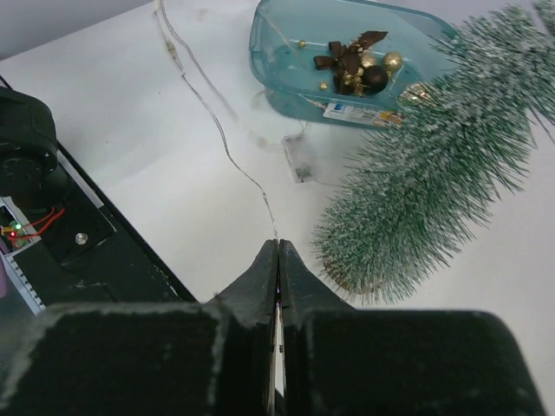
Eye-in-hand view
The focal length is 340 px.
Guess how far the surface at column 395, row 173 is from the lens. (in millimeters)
It's 277mm away.
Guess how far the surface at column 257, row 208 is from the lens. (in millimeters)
It's 478mm away.
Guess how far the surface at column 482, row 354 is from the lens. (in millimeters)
It's 30mm away.
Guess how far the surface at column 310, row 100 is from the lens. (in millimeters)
It's 499mm away.
